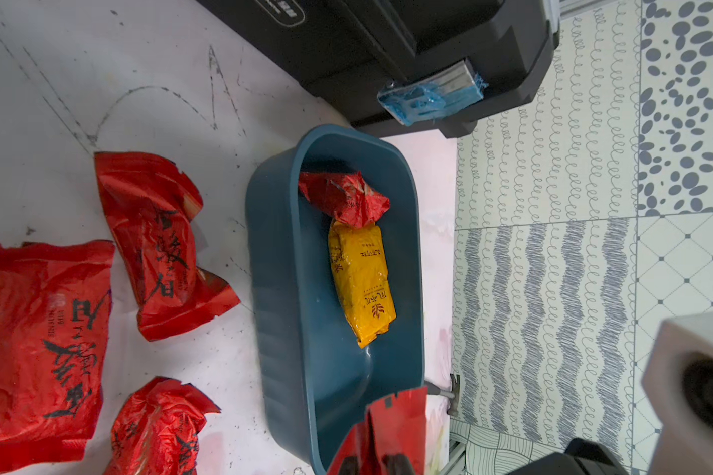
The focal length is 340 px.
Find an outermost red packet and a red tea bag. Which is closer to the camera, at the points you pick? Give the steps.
Outermost red packet: at (151, 436), depth ~ 16.2 cm
Red tea bag: at (342, 196), depth ~ 26.0 cm
Comparison: 16.2 < 26.0
Closer: outermost red packet
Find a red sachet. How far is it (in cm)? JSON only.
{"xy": [151, 200], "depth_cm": 16.9}
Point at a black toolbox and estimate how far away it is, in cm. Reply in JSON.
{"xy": [348, 41], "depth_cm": 22.4}
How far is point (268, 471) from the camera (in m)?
0.270
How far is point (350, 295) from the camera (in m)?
0.302
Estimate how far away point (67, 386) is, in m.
0.145
